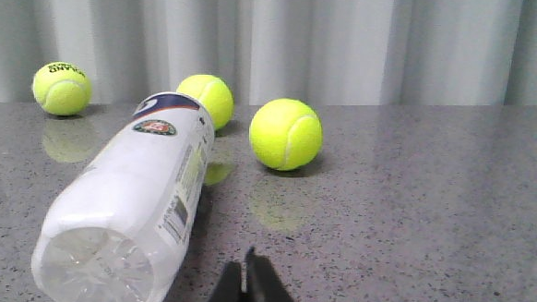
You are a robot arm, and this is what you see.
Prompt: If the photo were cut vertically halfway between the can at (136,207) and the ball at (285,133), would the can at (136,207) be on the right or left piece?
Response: left

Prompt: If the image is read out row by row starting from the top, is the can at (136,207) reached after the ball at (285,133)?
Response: yes

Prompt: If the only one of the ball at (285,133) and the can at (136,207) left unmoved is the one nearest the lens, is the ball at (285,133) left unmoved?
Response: no

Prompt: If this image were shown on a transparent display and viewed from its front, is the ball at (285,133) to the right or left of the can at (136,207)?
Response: right

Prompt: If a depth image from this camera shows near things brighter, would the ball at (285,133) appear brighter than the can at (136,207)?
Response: no

